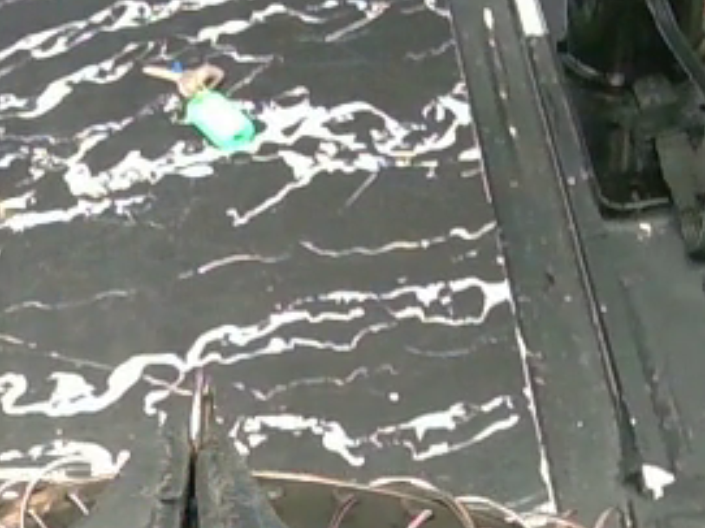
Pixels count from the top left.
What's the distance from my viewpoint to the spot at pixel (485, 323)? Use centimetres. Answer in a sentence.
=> From the viewpoint of this photo, the spot at pixel (485, 323) is 44.1 cm away.
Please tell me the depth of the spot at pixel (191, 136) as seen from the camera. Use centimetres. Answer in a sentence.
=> The spot at pixel (191, 136) is at a depth of 55.1 cm.
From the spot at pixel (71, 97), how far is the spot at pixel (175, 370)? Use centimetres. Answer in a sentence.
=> Measured in 3D, the distance from the spot at pixel (71, 97) to the spot at pixel (175, 370) is 22.0 cm.
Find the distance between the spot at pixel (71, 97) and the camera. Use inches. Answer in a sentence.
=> Seen from the camera, the spot at pixel (71, 97) lies at a depth of 23.3 in.
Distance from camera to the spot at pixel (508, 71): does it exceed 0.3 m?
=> yes
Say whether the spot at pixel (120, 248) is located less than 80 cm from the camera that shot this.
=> yes
